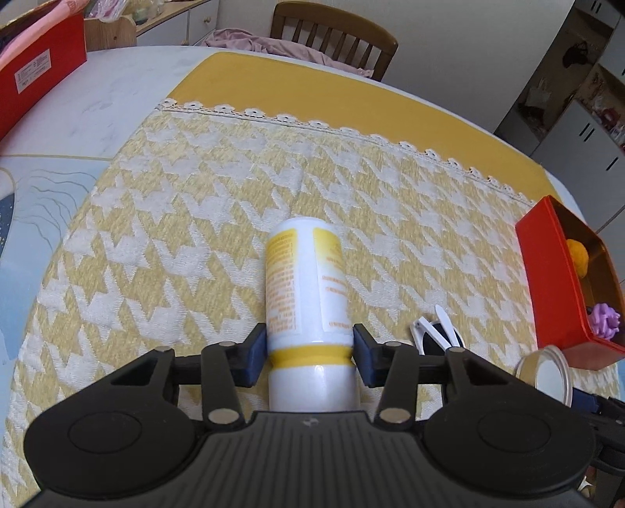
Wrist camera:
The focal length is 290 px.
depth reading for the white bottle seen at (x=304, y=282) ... 0.143 m.
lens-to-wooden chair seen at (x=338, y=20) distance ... 0.728 m.
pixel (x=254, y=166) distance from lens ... 0.238 m.
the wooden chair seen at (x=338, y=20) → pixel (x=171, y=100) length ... 0.811 m.
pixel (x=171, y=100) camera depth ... 0.269 m.
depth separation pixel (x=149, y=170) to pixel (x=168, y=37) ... 0.268 m.
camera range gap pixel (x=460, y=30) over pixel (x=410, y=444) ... 0.689 m.
